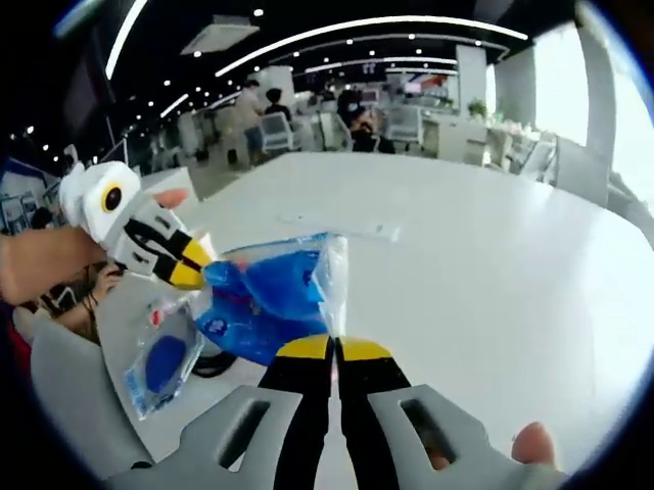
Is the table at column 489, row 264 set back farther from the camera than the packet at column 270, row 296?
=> Yes.
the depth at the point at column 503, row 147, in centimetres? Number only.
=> 223.7
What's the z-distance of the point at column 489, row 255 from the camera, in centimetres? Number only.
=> 33.9
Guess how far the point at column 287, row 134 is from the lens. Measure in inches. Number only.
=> 100.5
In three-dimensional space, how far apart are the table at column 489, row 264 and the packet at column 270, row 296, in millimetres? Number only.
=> 380
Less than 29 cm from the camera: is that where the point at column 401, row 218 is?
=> No.
